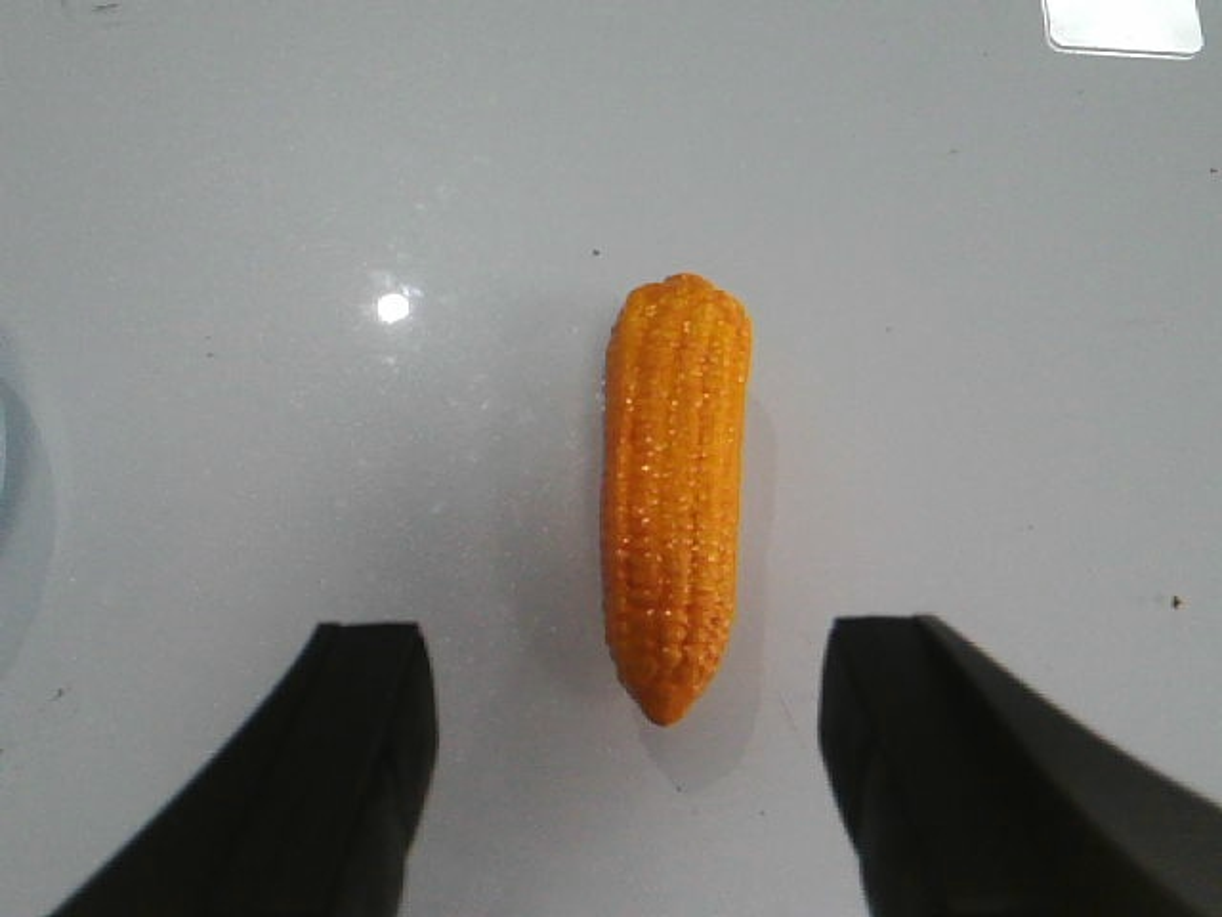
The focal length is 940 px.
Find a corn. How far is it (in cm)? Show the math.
Pixel: (680, 339)
Opposite edges: (656, 722), (683, 276)
Apparent size = √((683 - 656)² + (722 - 276)²) = 447 px
Actual size ≈ 13.4 cm
Distance from the camera = focal length × actual size / apparent size = 940 × 13.4 / 447 = 28.2 cm
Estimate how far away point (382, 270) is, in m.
0.34
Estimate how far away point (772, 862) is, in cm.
26.8
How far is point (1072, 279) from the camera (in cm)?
34.1
